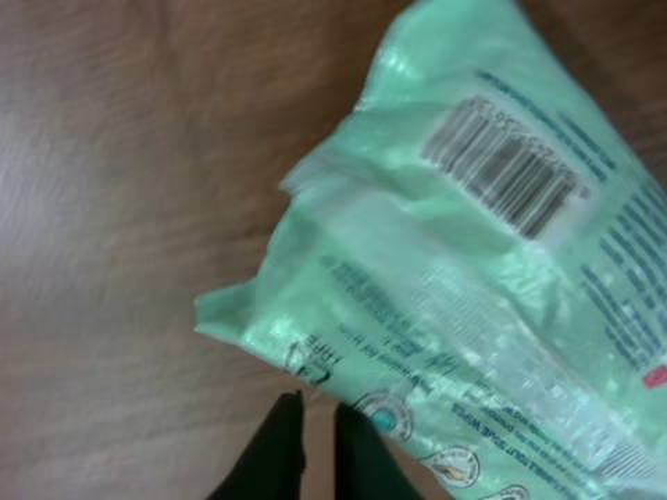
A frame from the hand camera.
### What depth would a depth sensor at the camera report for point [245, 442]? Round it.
around 13 cm

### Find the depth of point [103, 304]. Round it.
around 11 cm

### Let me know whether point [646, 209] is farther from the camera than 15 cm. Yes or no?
no

